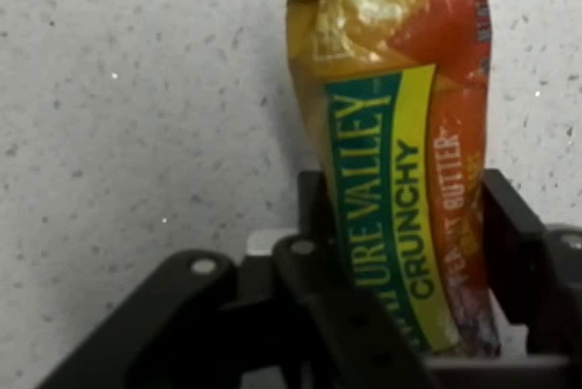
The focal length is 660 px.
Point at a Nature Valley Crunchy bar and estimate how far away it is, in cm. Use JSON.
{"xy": [401, 158], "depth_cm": 13.5}
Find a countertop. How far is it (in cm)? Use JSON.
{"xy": [10, 49], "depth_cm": 19.3}
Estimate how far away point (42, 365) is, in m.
0.218
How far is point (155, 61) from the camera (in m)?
0.195
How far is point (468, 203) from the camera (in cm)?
14.3
